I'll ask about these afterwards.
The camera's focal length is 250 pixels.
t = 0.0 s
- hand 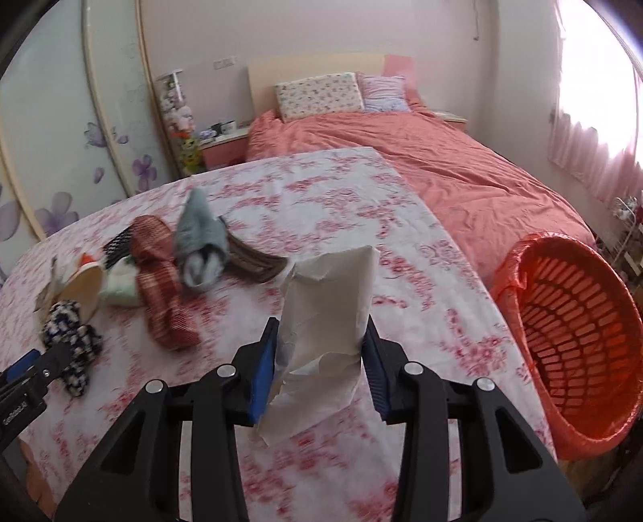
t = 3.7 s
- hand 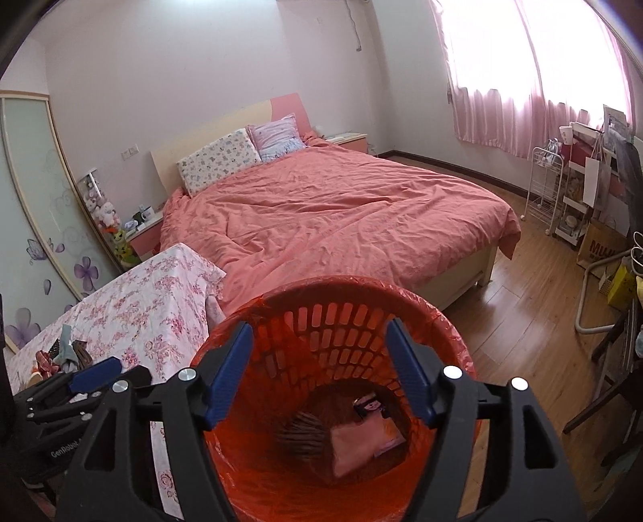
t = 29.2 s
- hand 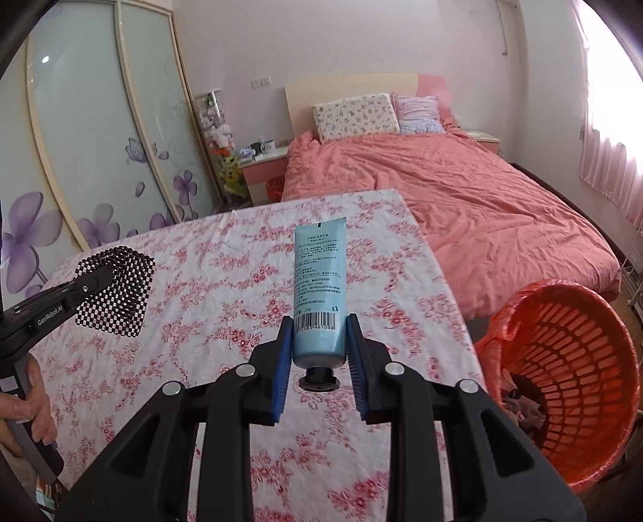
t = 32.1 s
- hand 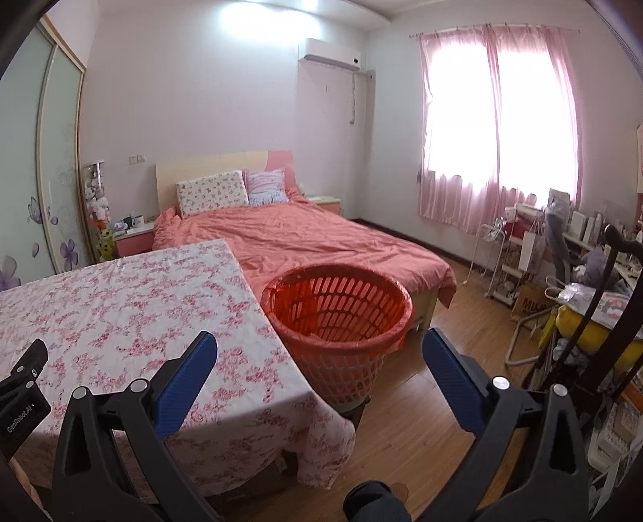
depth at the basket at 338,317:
60.8 centimetres
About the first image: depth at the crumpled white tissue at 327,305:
10.1 centimetres
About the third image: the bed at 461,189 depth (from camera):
95.5 centimetres
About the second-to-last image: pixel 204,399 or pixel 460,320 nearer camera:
Pixel 204,399
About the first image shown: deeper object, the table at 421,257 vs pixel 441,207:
Pixel 441,207
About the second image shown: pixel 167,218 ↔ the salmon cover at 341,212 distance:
126.7 centimetres
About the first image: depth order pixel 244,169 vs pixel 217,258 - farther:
Pixel 244,169
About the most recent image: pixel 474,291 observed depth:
180.4 centimetres
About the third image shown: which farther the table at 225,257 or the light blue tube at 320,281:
The table
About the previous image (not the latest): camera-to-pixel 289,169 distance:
144.8 centimetres
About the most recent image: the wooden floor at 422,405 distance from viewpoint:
91.5 centimetres
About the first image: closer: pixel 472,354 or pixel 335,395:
Pixel 335,395
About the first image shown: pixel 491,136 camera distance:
210.5 centimetres
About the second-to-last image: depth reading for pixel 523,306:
21.8 centimetres
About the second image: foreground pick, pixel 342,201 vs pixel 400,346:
Pixel 400,346
